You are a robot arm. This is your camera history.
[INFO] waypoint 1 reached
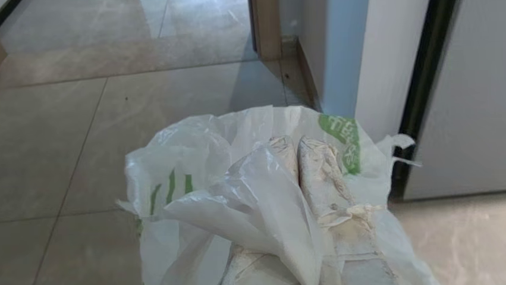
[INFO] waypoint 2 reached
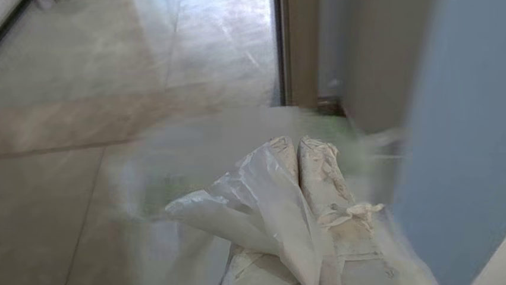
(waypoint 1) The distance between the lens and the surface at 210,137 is 10 in.
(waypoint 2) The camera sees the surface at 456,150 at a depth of 19 in.
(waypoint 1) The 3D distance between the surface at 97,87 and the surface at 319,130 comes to 49 in.
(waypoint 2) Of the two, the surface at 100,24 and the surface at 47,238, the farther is the surface at 100,24.
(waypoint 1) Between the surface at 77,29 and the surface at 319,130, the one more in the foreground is the surface at 319,130.
